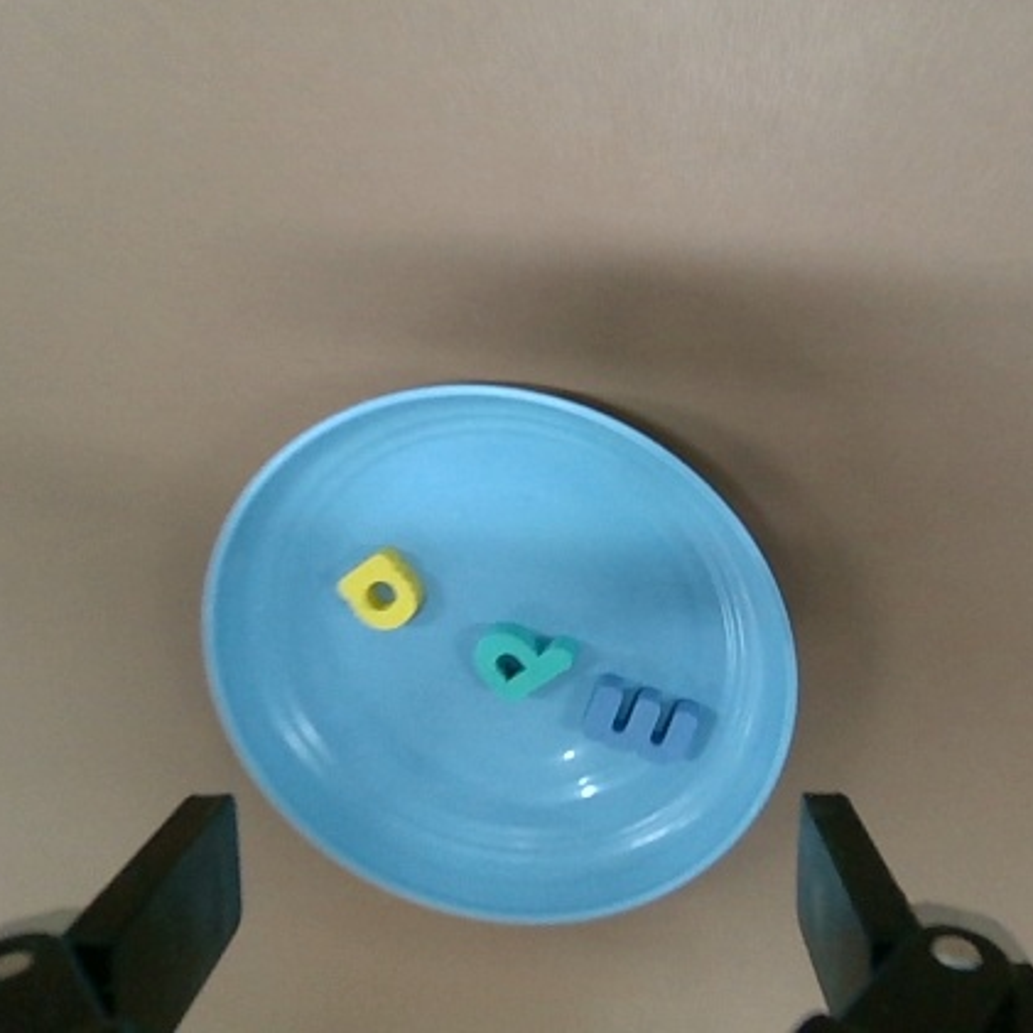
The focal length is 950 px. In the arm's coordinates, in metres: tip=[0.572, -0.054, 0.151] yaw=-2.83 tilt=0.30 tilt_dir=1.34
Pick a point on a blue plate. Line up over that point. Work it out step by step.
Blue plate: pixel (538, 516)
Where the gripper would land: (621, 490)
Gap right in the picture ≈ -0.027 m
Gap up in the picture ≈ -0.010 m
Picture right, in the arm's axes = (cos(yaw), sin(yaw)) = (cos(-2.83), sin(-2.83)) = (-0.952, -0.307)
Picture up, in the arm's axes = (-sin(yaw), cos(yaw)) = (0.307, -0.952)
Move = gap right × picture right + gap up × picture up = -0.027 × (-0.952, -0.307) + (-0.010) × (0.307, -0.952) = (0.023, 0.018) m
Target = tip + move = (0.572, -0.054) + (0.023, 0.018) = (0.595, -0.036) m
Length of the move = √(0.023² + 0.018²) = 0.029 m
Lined up already (within 0.02 m)? 0.029 ≥ 0.02, so no
